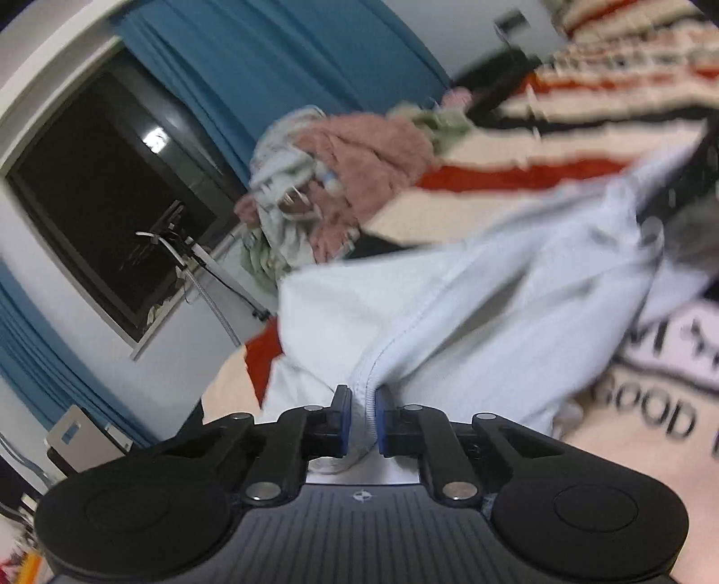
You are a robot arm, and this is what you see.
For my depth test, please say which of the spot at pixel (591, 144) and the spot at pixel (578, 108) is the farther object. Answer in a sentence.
Given the spot at pixel (591, 144) and the spot at pixel (578, 108), the farther one from the lens is the spot at pixel (578, 108).
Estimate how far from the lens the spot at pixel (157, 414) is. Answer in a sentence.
From where the picture was taken, the spot at pixel (157, 414) is about 1.50 meters away.
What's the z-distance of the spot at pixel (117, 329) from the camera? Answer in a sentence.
Along the camera's viewing axis, the spot at pixel (117, 329) is 1.38 meters out.
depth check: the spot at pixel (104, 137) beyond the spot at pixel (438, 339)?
yes
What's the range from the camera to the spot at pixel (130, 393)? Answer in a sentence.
Along the camera's viewing axis, the spot at pixel (130, 393) is 1.44 meters out.
